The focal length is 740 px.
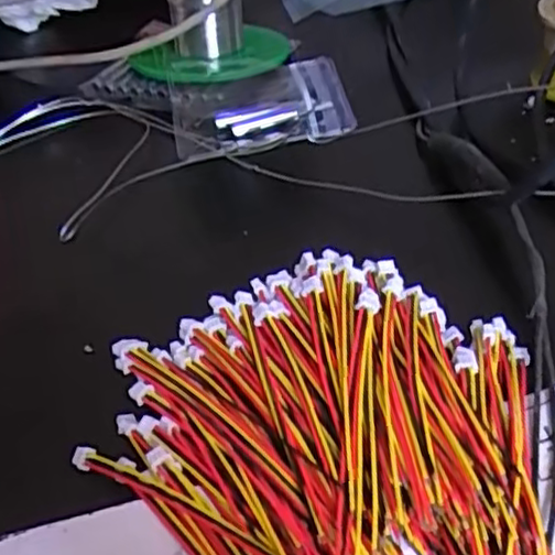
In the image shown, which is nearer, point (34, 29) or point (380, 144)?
point (380, 144)

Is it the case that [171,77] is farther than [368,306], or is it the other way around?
[171,77]

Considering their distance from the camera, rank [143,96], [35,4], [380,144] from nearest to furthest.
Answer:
1. [380,144]
2. [143,96]
3. [35,4]

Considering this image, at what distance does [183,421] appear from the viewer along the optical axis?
7.30 inches

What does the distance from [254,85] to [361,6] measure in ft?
0.22

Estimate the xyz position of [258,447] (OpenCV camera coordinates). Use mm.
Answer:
(-5, 41, 178)

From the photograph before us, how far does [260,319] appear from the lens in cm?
19.7

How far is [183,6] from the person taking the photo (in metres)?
0.30

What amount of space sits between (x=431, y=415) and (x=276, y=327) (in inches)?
1.90

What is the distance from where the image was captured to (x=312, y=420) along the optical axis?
0.581ft

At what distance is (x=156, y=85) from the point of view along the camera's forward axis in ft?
1.01

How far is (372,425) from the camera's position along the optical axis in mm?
167

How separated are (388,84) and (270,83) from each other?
59 millimetres

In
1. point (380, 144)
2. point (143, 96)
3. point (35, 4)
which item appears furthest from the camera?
point (35, 4)

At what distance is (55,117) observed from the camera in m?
0.31

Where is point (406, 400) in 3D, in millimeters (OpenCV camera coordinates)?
(30, 29, 171)

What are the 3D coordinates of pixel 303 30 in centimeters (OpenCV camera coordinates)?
(1.2, -10.7, 33.2)

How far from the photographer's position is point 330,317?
19.2 centimetres

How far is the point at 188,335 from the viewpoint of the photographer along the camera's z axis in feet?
0.66

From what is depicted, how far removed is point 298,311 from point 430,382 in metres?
0.04

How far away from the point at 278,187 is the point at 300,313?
0.377 ft

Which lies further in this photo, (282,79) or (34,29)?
(34,29)
